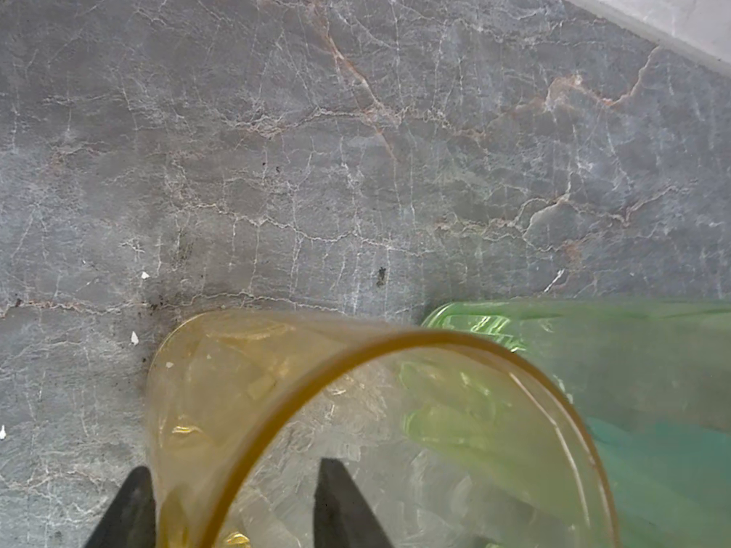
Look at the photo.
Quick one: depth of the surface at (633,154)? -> 13.5 in
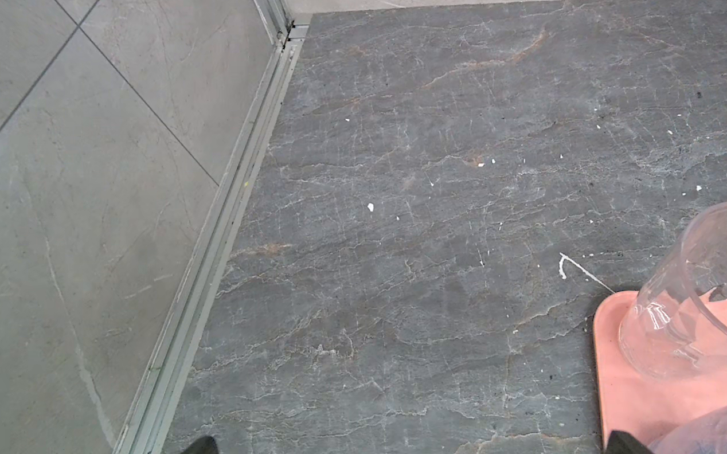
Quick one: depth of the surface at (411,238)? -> 15.5 in
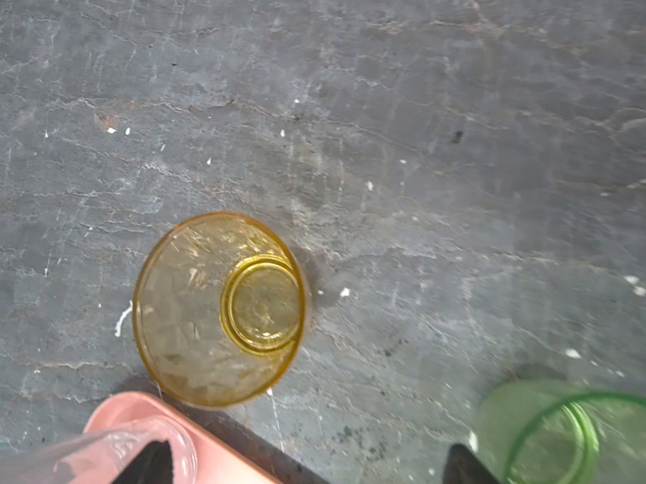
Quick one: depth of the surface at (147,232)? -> 11.4 in
